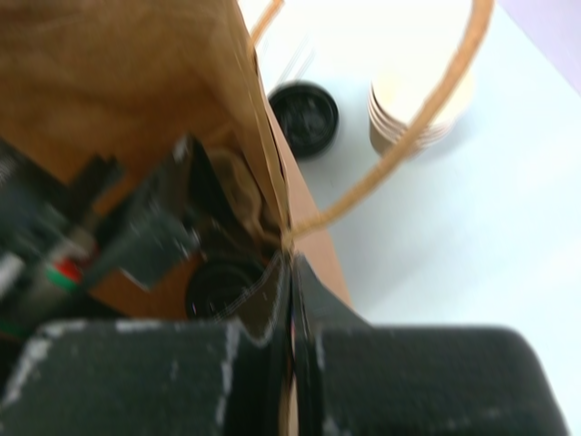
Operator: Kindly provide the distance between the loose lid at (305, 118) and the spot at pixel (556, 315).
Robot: 36.4cm
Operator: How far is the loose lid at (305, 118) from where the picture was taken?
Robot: 43.6cm
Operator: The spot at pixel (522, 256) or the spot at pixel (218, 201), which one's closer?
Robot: the spot at pixel (218, 201)
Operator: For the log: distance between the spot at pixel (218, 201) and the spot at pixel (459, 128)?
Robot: 36.5cm
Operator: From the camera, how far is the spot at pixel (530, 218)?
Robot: 40.9cm
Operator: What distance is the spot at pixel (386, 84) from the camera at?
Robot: 32.3cm
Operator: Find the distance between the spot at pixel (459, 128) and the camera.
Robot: 43.9cm
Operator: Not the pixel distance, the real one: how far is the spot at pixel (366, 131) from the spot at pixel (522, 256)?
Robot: 23.5cm
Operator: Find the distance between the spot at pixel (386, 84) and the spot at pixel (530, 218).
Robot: 24.5cm
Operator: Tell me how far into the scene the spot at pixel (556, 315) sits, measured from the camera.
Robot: 38.5cm
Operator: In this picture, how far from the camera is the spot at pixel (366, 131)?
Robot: 44.8cm
